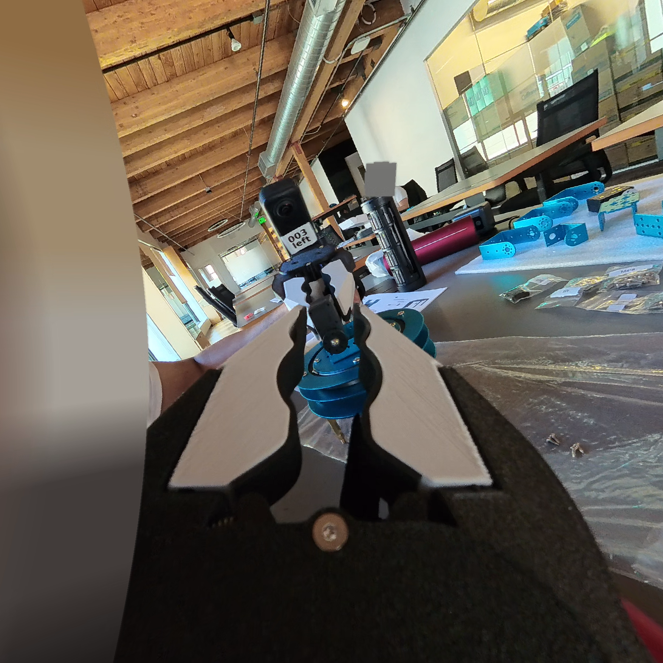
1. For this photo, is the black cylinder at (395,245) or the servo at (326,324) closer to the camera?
The servo.
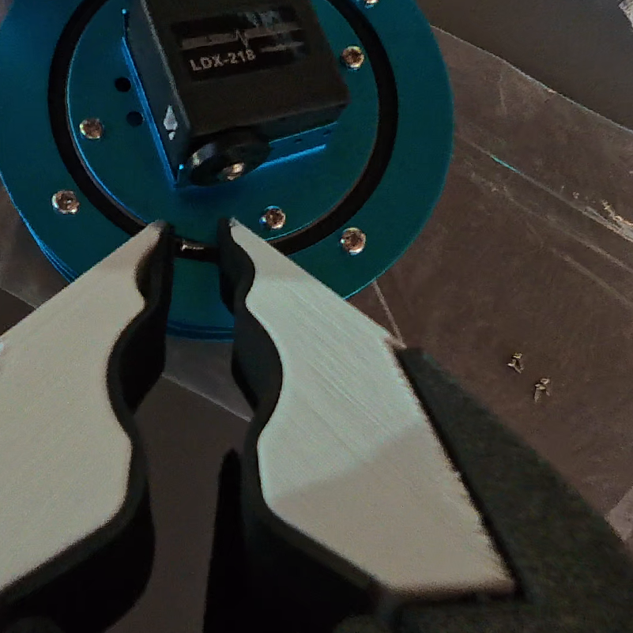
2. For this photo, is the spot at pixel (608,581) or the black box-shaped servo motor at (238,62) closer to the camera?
The spot at pixel (608,581).
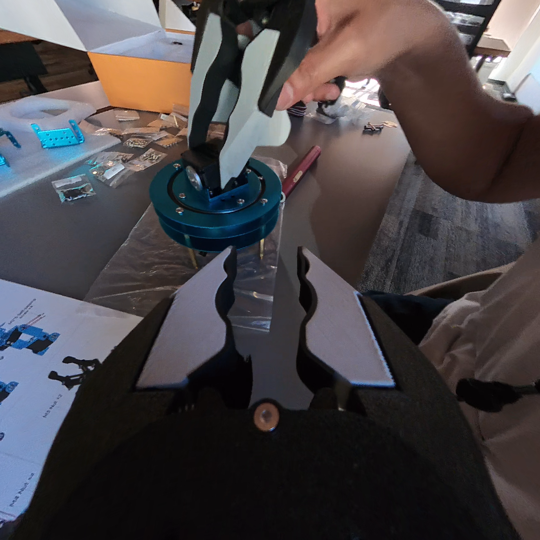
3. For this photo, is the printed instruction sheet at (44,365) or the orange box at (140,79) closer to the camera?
The printed instruction sheet.
